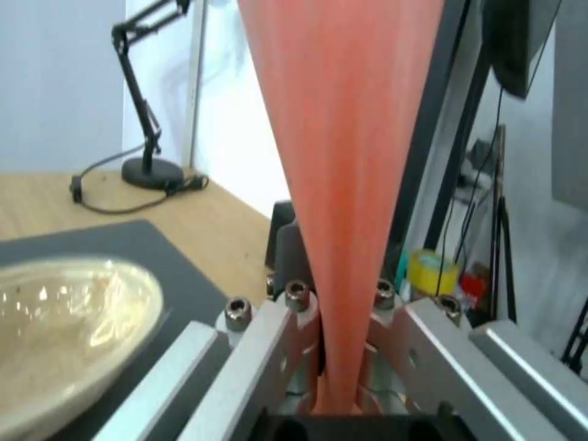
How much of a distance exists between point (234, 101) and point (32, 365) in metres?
0.65

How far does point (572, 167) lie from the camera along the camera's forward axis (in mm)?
1330

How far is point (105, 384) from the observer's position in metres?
0.24

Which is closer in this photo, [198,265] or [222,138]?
[198,265]

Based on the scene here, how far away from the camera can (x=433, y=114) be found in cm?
63.3

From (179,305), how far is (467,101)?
1.02 m

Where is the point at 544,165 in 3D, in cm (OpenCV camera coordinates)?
(175.7, -28.4, 206.3)

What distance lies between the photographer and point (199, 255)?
541mm

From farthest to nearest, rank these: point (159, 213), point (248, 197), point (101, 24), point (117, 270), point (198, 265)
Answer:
1. point (101, 24)
2. point (248, 197)
3. point (159, 213)
4. point (198, 265)
5. point (117, 270)

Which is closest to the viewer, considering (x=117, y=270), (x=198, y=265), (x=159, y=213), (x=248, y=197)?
(x=117, y=270)

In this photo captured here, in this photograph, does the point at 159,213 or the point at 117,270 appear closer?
the point at 117,270

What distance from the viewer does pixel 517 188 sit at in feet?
7.16

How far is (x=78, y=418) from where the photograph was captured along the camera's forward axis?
24.5 centimetres

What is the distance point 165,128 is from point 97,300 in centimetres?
78.6

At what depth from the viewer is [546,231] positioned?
2.10 m

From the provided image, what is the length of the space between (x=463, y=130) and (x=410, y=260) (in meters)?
0.45

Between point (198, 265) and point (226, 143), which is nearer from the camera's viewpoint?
point (198, 265)

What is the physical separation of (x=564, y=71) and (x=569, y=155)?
28.3cm

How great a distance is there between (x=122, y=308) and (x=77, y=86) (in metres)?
1.00

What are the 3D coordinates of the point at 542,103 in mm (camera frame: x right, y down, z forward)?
(1713, -601, 2031)

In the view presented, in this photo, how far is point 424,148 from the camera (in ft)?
2.15

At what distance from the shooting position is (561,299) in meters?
2.06

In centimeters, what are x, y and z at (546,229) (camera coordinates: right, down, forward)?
(179.9, 5.6, 209.5)
